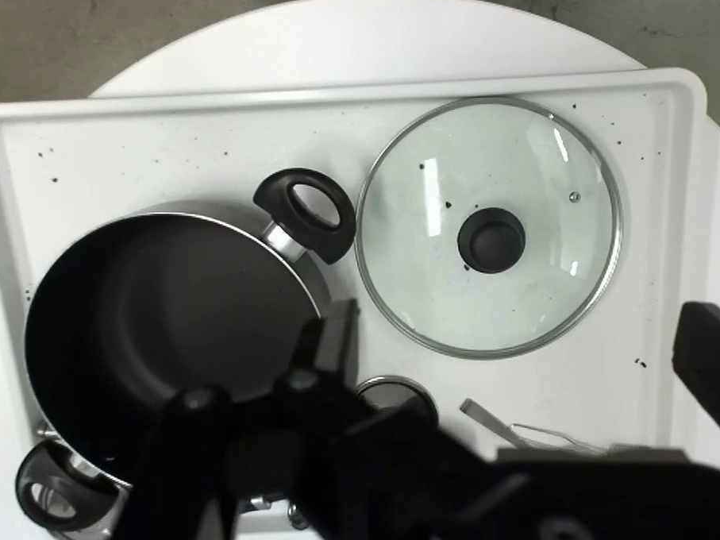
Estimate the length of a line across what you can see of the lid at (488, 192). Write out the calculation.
True size ≈ 24.9 cm
Opposite edges: (488, 97), (488, 358)
Size in pixels = 358 - 97 = 261 px
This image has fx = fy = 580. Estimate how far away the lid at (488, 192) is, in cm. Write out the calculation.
Distance from the camera = focal length * true size / size in pixels = 580 * 24.9 / 261 = 55.3 cm
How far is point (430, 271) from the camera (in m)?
0.564
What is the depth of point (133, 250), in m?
0.543
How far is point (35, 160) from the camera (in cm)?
54.7
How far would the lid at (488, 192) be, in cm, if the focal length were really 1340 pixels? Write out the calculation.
Distance from the camera = focal length * true size / size in pixels = 1340 * 24.9 / 261 = 127.8 cm
